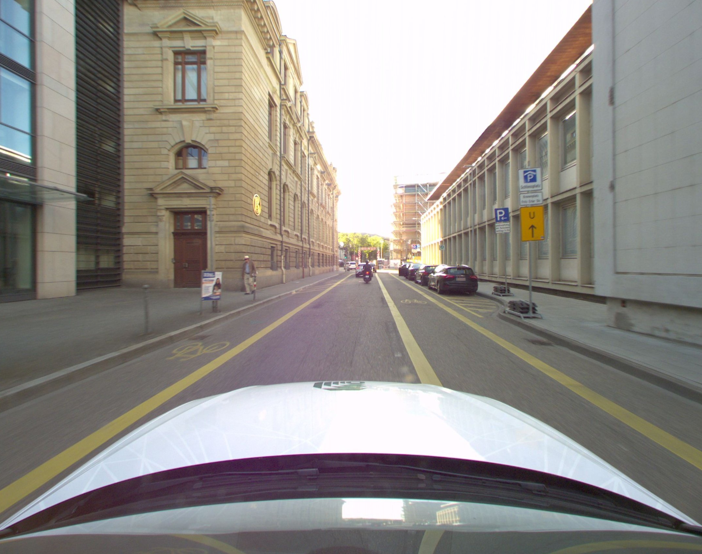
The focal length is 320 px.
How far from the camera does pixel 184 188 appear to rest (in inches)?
576

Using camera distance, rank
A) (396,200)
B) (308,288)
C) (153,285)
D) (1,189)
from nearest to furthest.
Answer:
1. (1,189)
2. (153,285)
3. (308,288)
4. (396,200)

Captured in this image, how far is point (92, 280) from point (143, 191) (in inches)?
193

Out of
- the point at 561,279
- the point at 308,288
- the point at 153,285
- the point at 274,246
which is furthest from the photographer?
the point at 274,246

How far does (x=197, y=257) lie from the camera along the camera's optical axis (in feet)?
52.5

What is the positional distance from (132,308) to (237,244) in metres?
7.05

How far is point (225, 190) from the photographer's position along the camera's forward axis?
15.4 m

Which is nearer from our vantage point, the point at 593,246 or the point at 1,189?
the point at 593,246

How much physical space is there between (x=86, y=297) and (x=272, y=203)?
12.8 metres

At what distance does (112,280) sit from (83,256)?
1.61 metres

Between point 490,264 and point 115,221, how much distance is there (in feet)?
73.4

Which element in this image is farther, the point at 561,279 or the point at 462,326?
the point at 561,279

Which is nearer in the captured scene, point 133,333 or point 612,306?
point 133,333

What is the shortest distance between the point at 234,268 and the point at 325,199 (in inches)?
1308

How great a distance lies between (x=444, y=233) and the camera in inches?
1397

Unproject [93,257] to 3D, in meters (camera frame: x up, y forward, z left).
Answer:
(0.91, 14.46, 12.37)

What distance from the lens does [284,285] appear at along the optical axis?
19.8m

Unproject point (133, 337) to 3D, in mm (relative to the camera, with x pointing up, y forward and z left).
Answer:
(-1138, 5826, 4133)

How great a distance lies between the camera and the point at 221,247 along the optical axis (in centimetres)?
1543

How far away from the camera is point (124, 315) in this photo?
25.4 ft

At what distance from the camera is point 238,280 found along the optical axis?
15.4m

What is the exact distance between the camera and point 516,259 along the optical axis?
18.1 meters

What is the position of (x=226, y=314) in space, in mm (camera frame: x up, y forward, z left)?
(-1084, 9259, 3736)
